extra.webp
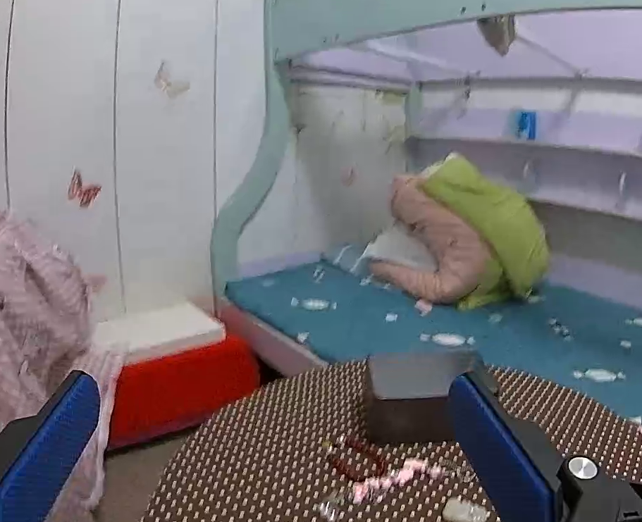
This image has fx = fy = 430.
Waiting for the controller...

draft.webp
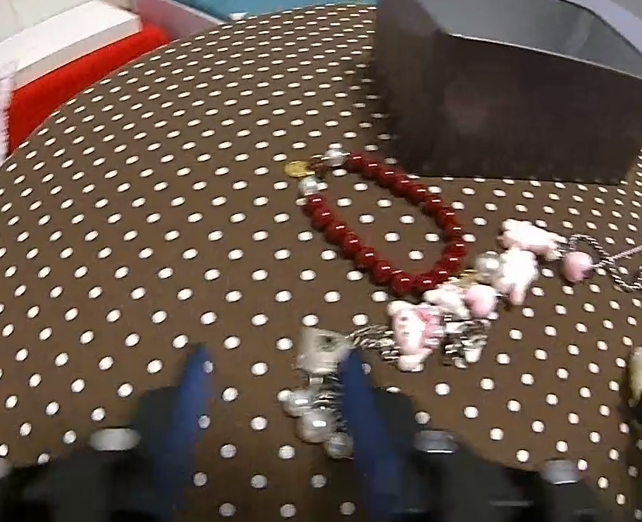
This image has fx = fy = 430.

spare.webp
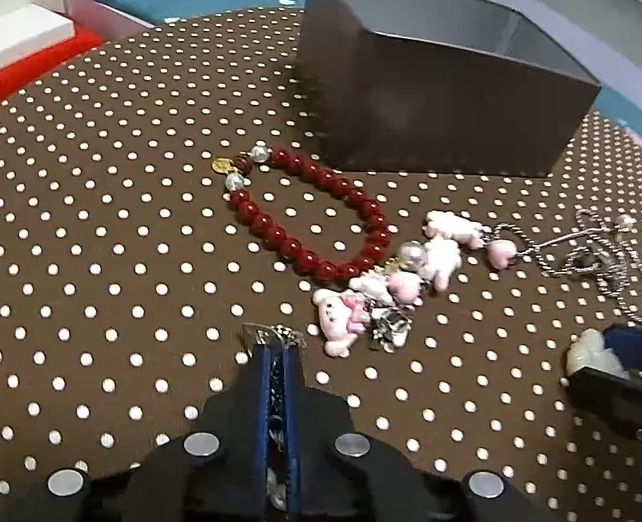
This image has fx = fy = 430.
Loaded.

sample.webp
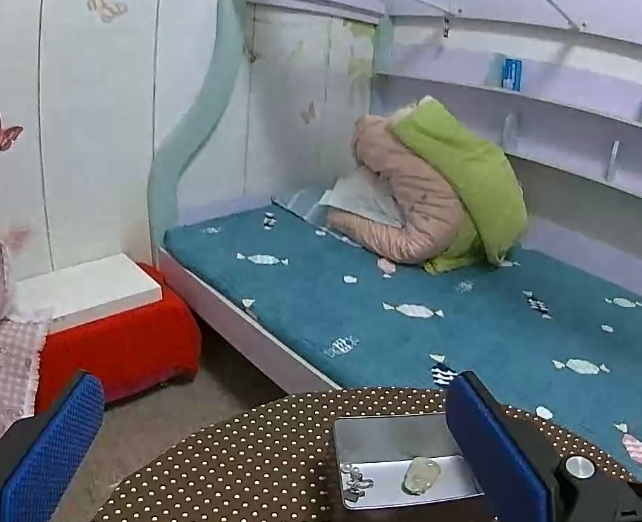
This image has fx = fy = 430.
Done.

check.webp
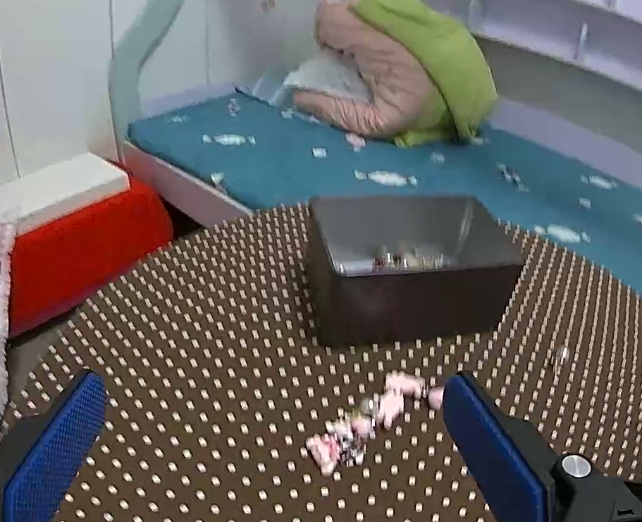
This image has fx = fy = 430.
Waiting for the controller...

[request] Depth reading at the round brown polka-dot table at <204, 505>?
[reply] 0.19 m
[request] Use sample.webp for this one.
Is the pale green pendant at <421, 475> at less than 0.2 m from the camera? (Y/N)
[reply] N
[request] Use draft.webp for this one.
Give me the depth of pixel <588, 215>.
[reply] 0.18 m
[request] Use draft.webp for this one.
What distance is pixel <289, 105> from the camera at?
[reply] 0.21 m
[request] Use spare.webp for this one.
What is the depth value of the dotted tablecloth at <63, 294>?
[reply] 0.13 m
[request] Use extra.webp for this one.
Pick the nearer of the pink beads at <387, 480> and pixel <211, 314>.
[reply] the pink beads at <387, 480>
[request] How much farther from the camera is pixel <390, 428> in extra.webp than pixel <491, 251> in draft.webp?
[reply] 0.27 m
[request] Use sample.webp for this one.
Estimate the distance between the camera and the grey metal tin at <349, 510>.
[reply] 0.26 m
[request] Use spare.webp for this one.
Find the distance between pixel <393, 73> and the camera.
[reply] 0.15 m
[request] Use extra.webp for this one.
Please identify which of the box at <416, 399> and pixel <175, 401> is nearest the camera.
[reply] the box at <416, 399>
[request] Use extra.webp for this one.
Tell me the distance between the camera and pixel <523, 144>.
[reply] 1.76 m
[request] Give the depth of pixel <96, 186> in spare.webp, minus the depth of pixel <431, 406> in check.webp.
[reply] -0.10 m
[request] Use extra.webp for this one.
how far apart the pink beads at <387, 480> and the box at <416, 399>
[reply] 0.09 m
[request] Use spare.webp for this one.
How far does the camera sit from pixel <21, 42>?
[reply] 0.77 m
